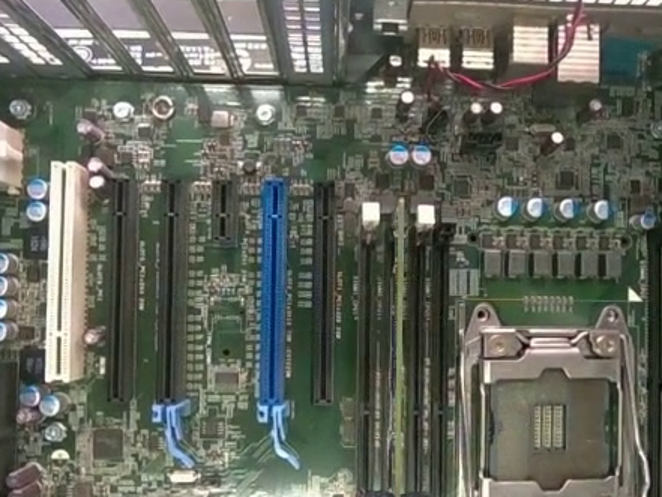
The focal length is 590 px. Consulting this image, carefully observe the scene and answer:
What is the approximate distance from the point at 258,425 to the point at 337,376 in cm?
3.8

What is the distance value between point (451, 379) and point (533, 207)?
0.079 m

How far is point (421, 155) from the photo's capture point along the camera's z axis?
24.4 cm

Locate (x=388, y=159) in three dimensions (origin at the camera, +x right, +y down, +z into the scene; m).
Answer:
(0.024, -0.036, 0.247)

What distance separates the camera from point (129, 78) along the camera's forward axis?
0.837ft

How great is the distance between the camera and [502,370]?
237 mm

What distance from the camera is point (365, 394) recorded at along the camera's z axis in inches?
9.51

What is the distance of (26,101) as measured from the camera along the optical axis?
256mm

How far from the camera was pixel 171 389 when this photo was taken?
0.784 ft

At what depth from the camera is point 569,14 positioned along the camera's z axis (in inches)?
8.89

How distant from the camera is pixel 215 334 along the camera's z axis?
0.807ft

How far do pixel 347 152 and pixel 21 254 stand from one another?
0.140 meters

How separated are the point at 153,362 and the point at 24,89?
12.5 cm

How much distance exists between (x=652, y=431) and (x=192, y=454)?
0.633ft

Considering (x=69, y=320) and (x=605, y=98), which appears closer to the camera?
(x=69, y=320)

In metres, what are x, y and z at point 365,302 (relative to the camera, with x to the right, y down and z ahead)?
(0.015, 0.023, 0.246)

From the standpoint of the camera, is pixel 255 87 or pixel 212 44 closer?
pixel 212 44

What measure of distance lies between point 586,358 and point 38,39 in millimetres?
245

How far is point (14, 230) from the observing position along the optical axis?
0.819 ft

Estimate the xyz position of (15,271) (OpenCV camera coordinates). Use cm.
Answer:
(-12.8, 1.0, 24.6)

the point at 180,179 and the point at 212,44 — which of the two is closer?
the point at 212,44
